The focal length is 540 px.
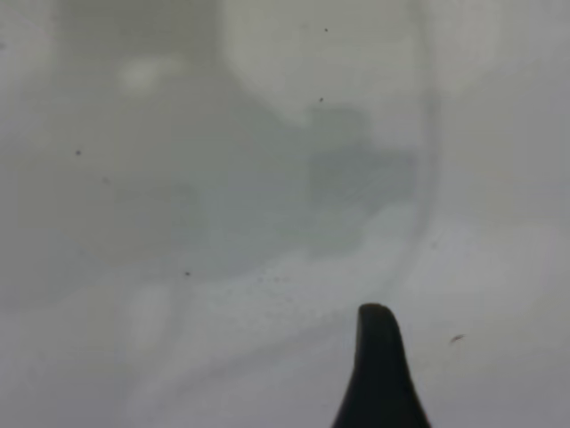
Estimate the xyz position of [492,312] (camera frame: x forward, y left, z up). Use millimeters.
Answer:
(248, -91, -42)

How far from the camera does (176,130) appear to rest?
18.0 cm

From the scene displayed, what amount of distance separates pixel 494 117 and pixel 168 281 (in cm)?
13.8

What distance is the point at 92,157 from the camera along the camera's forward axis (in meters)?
0.18

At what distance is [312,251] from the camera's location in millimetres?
211

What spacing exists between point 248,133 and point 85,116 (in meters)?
0.05

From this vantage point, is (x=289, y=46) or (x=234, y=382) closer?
(x=289, y=46)

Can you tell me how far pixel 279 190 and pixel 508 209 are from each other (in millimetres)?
100

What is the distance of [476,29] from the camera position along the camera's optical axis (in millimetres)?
195

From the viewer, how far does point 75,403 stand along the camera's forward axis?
0.21 meters

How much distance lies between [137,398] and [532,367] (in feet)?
0.61

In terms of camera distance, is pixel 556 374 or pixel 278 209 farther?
pixel 556 374

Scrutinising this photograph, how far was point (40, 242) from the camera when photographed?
7.16 inches

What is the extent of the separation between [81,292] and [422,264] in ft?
0.44

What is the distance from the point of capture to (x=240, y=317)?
21.4 centimetres

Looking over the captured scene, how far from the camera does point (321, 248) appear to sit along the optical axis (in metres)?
0.21

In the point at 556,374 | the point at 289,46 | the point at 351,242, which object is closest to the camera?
the point at 289,46

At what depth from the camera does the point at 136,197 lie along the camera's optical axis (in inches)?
7.28

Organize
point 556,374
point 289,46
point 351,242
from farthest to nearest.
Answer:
1. point 556,374
2. point 351,242
3. point 289,46

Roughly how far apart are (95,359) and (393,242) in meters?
0.12

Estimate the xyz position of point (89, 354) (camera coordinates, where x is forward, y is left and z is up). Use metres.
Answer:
(0.202, 0.074, -0.049)

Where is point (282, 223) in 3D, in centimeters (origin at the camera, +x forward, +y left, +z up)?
(20.3, 0.3, -0.1)

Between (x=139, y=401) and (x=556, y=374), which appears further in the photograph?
(x=556, y=374)
